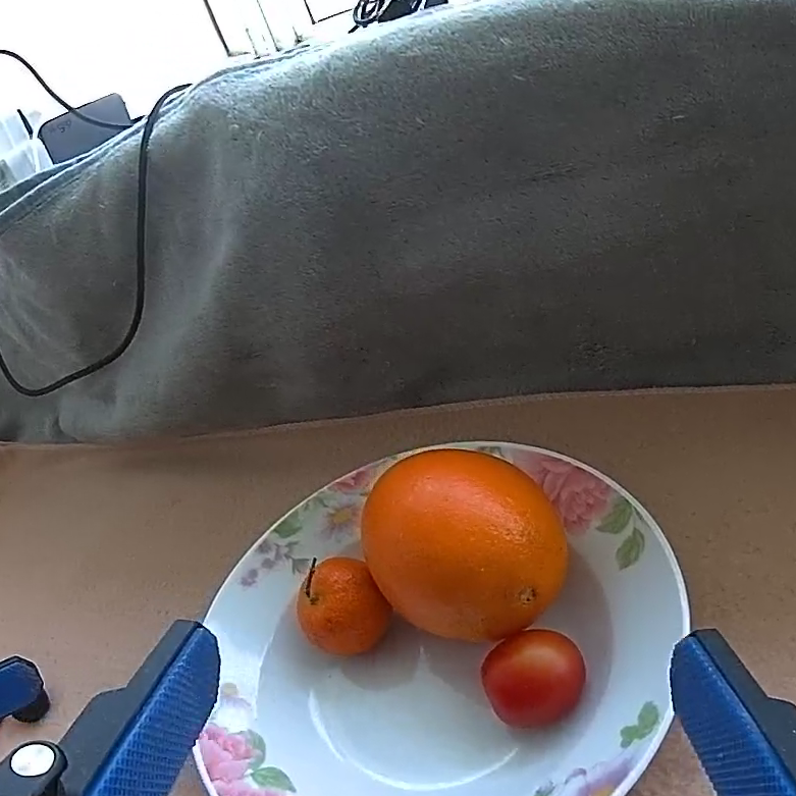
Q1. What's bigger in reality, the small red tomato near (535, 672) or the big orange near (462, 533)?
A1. big orange

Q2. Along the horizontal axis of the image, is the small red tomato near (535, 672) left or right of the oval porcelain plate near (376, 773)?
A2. right

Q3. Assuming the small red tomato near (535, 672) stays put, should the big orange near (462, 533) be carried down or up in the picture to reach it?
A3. down

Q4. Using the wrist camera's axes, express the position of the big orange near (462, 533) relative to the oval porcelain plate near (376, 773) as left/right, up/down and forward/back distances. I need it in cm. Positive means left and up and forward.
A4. -2.9, 8.5, -0.7

